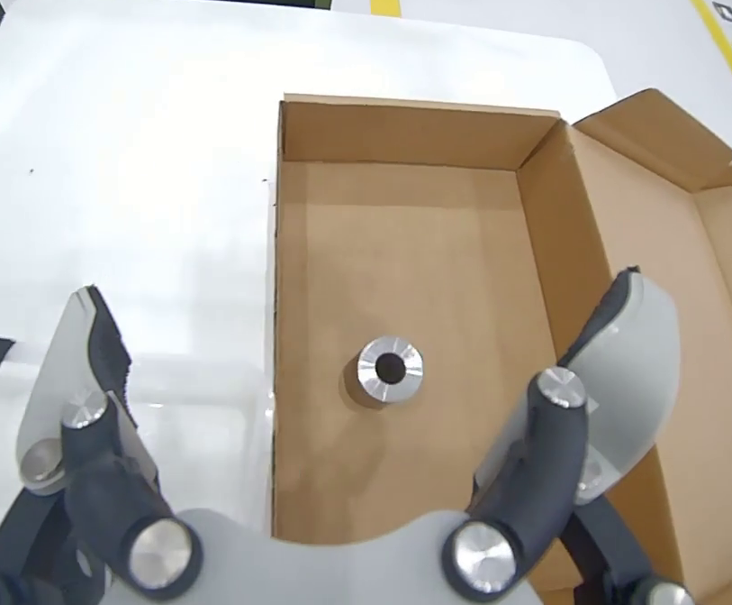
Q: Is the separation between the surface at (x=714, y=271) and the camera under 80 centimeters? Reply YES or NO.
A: YES.
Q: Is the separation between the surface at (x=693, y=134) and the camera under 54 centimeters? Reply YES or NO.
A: YES.
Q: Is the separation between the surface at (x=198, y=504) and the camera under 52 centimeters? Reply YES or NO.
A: YES.
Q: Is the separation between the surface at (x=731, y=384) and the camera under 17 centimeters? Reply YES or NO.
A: NO.
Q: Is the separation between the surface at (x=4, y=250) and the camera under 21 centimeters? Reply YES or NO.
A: NO.
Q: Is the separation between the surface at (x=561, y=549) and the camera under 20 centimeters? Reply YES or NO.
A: NO.
